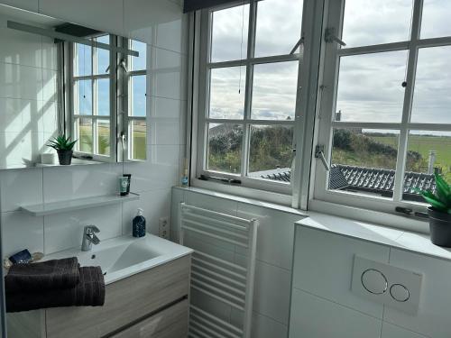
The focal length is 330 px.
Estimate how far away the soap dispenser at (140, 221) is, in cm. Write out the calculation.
Edges: (139, 208), (139, 237)
Real span ≈ 17.7 cm
Apparent span = 237 − 208 = 29 px
Distance from the camera = focal length × real span / apparent span = 330 × 17.7 / 29 = 201.4 cm
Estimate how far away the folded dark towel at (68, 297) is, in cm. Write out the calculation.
Edges: (6, 294), (105, 287)
Real span ≈ 39.1 cm
Apparent span = √((105 − 6)² + (294 − 287)²) = 99 px
Distance from the camera = focal length × real span / apparent span = 330 × 39.1 / 99 = 130.3 cm
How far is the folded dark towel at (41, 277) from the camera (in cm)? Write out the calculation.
Edges: (4, 280), (79, 271)
Real span ≈ 29.3 cm
Apparent span = √((79 − 4)² + (280 − 271)²) = 76 px
Distance from the camera = focal length × real span / apparent span = 330 × 29.3 / 76 = 127.2 cm
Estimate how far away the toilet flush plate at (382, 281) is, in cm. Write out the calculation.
Edges: (351, 274), (420, 295)
Real span ≈ 27.7 cm
Apparent span = √((420 − 351)² + (295 − 274)²) = 72 px
Distance from the camera = focal length × real span / apparent span = 330 × 27.7 / 72 = 127.0 cm
